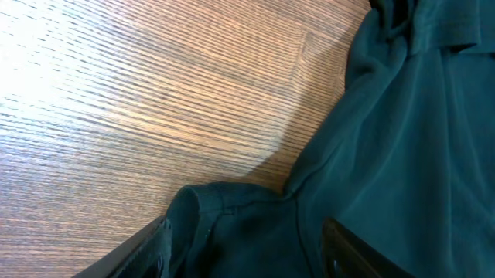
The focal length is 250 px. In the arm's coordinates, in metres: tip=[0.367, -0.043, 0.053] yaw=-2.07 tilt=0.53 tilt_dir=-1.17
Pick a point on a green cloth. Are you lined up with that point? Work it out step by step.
Green cloth: pixel (392, 174)
Going straight down, the gripper lands at: (211, 189)
Offset right in the image ≈ 0.153 m
Offset up in the image ≈ 0.000 m
Image right, in the arm's axes = (cos(yaw), sin(yaw)) = (cos(-2.07), sin(-2.07)) = (-0.479, -0.878)
Image up, in the arm's axes = (-sin(yaw), cos(yaw)) = (0.878, -0.479)
Move = offset right × image right + offset up × image up = 0.153 × (-0.479, -0.878) + 0.000 × (0.878, -0.479) = (-0.073, -0.134) m
Goal = tip + move = (0.367, -0.043) + (-0.073, -0.134) = (0.294, -0.177) m
Length of the move = √((-0.073)² + (-0.134)²) = 0.153 m
Lined up (within 0.02 m)? 0.153 ≥ 0.02, so no
